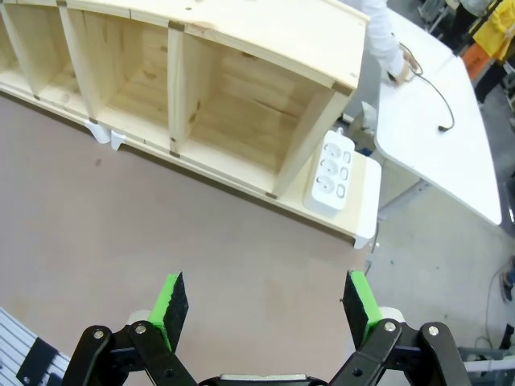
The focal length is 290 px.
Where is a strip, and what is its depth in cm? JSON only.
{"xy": [329, 173], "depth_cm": 53.8}
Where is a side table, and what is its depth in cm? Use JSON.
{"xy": [434, 173], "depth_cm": 77.0}
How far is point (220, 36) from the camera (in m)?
0.272
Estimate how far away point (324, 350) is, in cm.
48.3
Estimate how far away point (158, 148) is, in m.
0.508
